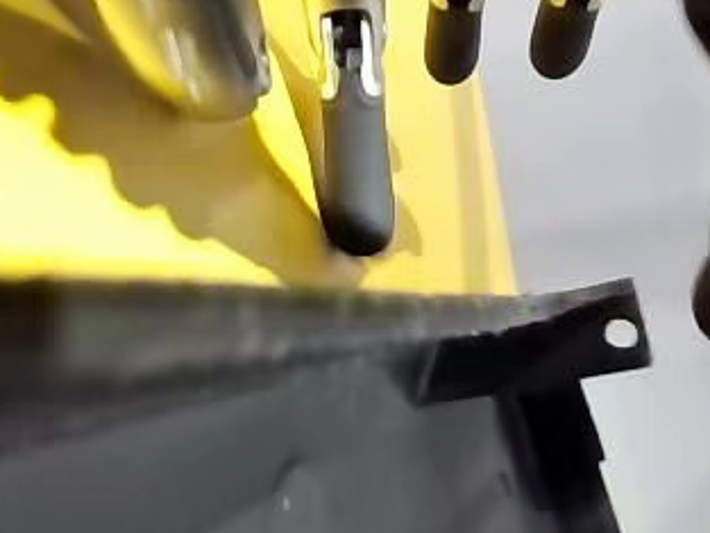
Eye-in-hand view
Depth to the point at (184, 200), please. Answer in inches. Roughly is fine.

3

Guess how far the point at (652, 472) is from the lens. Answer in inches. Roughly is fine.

15

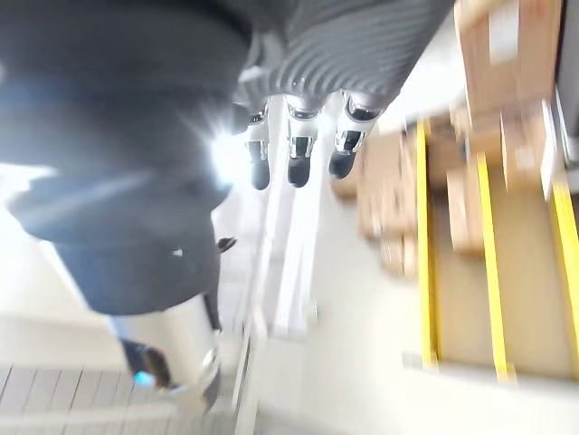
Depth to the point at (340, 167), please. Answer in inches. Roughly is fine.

8

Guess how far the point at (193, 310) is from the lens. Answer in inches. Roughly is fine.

4

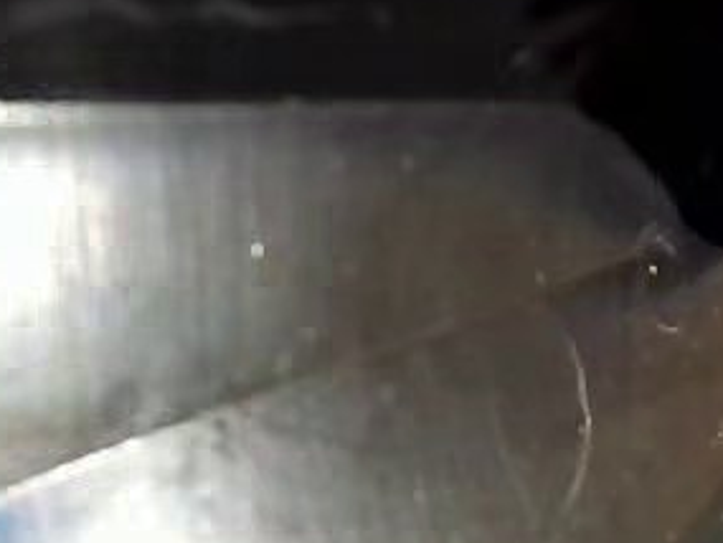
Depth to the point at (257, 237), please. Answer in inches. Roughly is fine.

3

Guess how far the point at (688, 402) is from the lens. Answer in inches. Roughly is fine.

4

